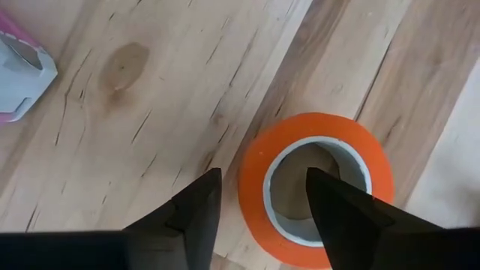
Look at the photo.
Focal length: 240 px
<question>how much left or right till im lined up with the orange tape roll at 252,187</question>
<answer>left by 0.7 cm</answer>
<question>What's the camera depth reading for the orange tape roll at 252,187?</question>
<answer>around 9.8 cm</answer>
